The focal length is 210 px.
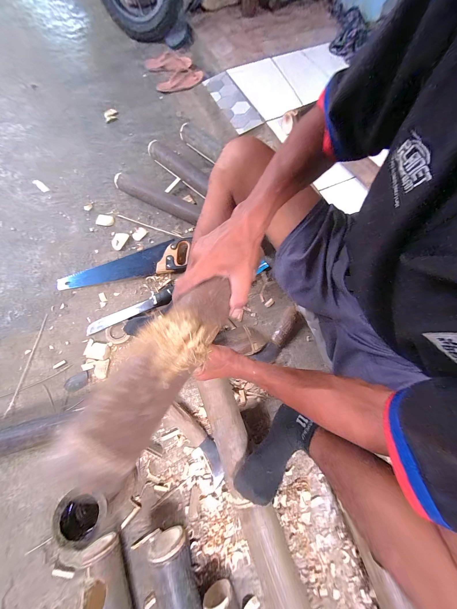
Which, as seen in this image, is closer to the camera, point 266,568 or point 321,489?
point 266,568

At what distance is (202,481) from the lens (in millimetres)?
514

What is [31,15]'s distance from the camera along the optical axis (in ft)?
4.085

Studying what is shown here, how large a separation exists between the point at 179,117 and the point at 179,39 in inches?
24.61

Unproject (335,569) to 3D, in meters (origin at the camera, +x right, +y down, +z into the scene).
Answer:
(0.239, 0.591, 0.470)

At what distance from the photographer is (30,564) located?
1.533ft

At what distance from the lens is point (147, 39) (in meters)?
1.130

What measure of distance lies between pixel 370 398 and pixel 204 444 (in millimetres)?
434

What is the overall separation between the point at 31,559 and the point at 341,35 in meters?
2.148

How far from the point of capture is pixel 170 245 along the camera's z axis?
0.707 metres

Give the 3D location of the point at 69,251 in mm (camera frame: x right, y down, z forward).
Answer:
(-555, -184, 734)

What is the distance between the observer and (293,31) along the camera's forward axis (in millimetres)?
1133

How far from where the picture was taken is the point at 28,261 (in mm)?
721

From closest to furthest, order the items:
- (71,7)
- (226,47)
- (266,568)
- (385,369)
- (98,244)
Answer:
(385,369) < (266,568) < (98,244) < (226,47) < (71,7)

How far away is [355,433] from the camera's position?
272 mm

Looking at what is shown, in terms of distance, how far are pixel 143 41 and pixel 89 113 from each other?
1.932 feet

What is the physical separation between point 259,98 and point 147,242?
1.065 metres

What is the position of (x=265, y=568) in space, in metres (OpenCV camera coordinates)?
(0.072, 0.515, 0.411)

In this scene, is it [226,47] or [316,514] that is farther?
[226,47]

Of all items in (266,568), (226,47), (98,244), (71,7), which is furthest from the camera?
(71,7)

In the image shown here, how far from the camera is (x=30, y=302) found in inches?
26.55

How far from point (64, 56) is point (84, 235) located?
1.205 meters
